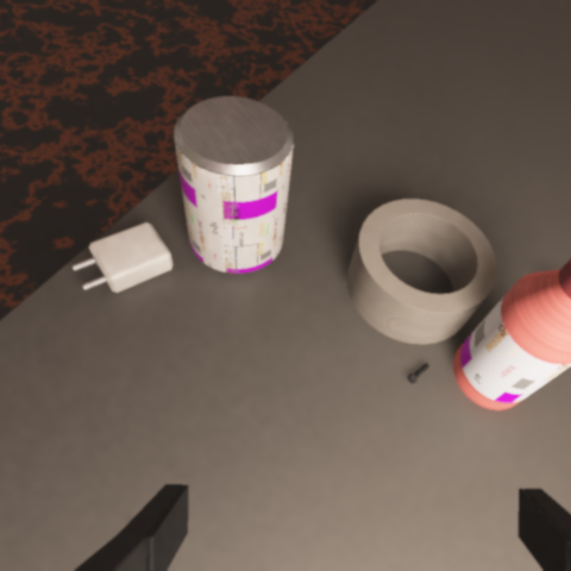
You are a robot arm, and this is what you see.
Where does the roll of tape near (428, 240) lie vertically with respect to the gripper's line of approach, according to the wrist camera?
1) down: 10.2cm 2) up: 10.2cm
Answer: 2
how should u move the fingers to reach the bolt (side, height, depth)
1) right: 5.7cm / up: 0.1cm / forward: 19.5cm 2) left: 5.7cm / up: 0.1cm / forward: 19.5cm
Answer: 1
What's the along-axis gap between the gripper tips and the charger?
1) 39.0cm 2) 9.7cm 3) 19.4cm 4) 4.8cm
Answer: 3
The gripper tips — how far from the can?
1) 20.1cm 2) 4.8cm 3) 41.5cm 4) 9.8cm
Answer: 1
